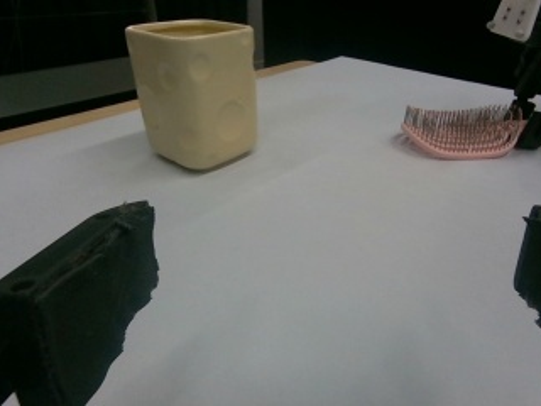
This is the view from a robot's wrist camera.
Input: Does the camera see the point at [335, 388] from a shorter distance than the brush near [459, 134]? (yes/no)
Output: Yes
